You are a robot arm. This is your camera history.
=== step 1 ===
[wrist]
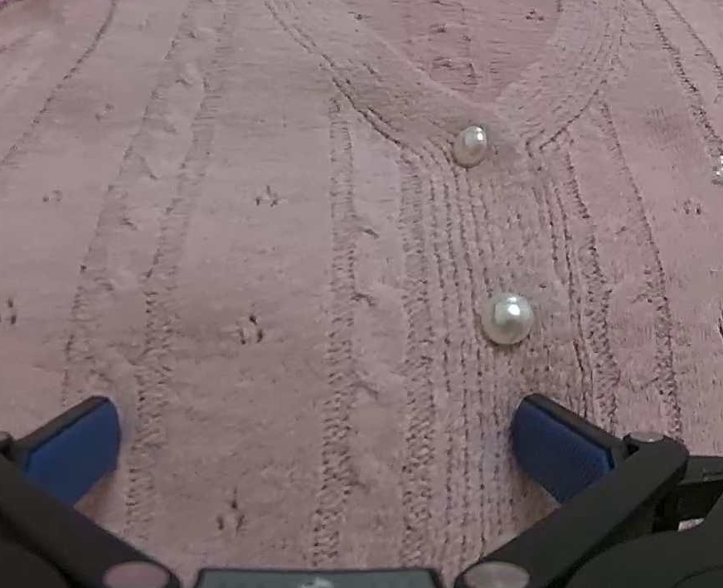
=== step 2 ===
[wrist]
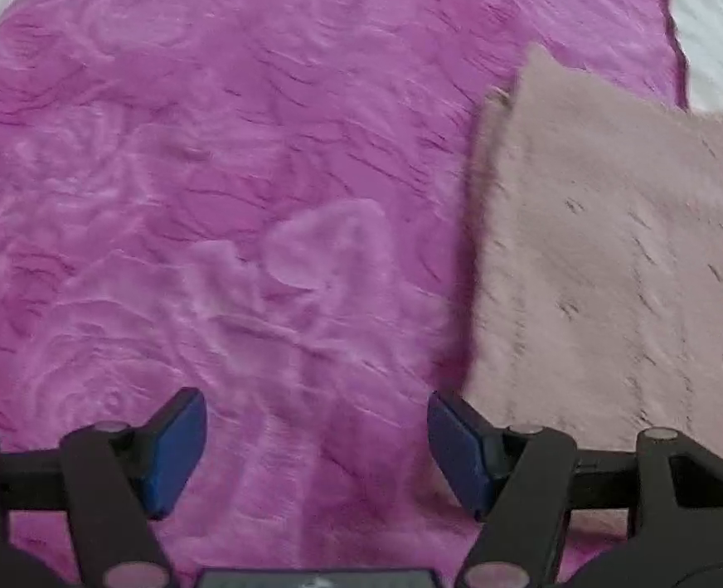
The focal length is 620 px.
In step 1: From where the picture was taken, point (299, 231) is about 18 centimetres away.
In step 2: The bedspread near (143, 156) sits 26 centimetres from the camera.
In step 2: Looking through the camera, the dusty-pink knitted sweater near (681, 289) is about 23 centimetres away.
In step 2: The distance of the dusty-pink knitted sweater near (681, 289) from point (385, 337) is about 13 centimetres.
